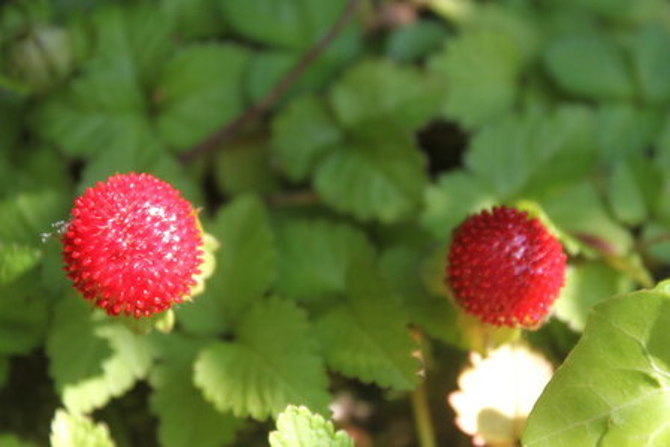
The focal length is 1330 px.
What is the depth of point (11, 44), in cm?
14.5
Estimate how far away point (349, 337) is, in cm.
13.1
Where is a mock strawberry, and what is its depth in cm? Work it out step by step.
Location: (133, 245)
Edge pixels: (111, 177), (156, 313)
Span in the image = sqrt((156 - 111)^2 + (313 - 177)^2) = 143 px
True span ≈ 1.2 cm
Distance from the camera = focal length * true span / span in the image = 1330 * 1.2 / 143 = 11.2 cm
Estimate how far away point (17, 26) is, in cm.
14.9
